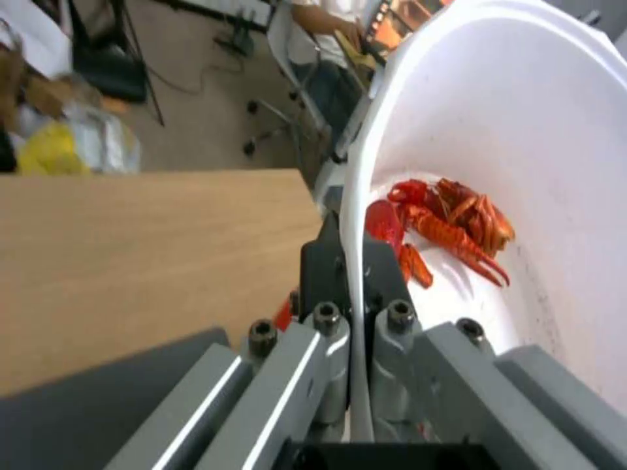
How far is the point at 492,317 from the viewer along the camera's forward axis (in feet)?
0.70

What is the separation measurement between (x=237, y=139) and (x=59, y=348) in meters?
1.75

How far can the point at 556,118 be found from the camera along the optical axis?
18.3 cm

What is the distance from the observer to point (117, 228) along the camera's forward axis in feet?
1.64

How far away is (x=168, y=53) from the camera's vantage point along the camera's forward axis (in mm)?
2128

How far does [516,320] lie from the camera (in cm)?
21.5

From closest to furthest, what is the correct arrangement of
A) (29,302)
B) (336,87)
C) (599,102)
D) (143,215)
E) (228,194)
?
(599,102) < (29,302) < (143,215) < (228,194) < (336,87)

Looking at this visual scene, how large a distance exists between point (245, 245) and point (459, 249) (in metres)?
0.46

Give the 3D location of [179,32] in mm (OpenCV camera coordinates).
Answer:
(-984, -1126, 2326)

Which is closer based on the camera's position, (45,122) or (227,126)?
(45,122)

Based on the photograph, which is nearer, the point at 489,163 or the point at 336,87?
the point at 489,163

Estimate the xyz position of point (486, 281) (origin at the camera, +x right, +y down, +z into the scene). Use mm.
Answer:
(116, 23, 213)

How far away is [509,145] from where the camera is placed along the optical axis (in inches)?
7.88

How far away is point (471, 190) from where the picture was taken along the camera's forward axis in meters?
0.21

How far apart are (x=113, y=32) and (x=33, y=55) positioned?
57.2cm

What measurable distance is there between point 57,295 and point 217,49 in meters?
2.38

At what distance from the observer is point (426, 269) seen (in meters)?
0.20

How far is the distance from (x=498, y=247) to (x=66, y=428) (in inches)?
17.82

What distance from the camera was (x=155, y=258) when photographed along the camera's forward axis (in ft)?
1.66

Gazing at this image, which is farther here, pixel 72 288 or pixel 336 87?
pixel 336 87

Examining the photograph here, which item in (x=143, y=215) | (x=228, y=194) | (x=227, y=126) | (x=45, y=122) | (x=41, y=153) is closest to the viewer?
(x=143, y=215)

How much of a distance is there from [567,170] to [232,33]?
289.6 centimetres

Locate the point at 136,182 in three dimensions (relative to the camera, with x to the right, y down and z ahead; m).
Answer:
(-0.314, -0.072, 0.562)
